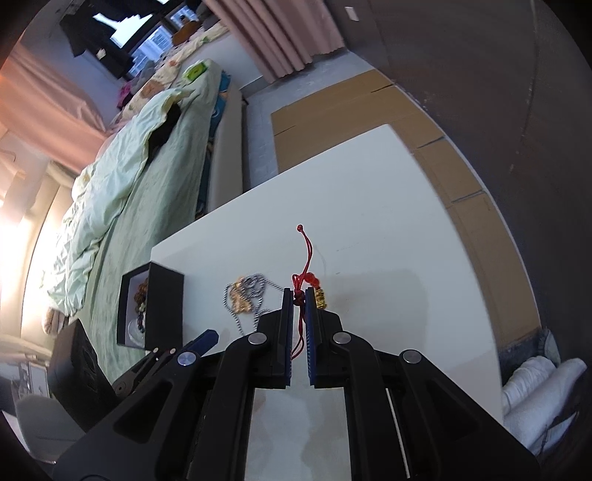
Taking pixel x=423, y=274 as the reference, pixel x=237, y=204 is farther away by 14 cm.
Taking pixel x=277, y=243 as the reference, pixel x=291, y=43 is farther away by 81 cm.
Taking pixel x=426, y=90 as the reference, pixel x=395, y=67 is farther away by 12 cm.
Pixel x=154, y=208 has a depth from the camera of 46 cm.
The distance separating pixel x=395, y=67 and pixel x=291, y=43 is roughly 74 cm.
Taking depth into account, pixel x=277, y=243 and pixel x=423, y=274 are 15 cm apart.
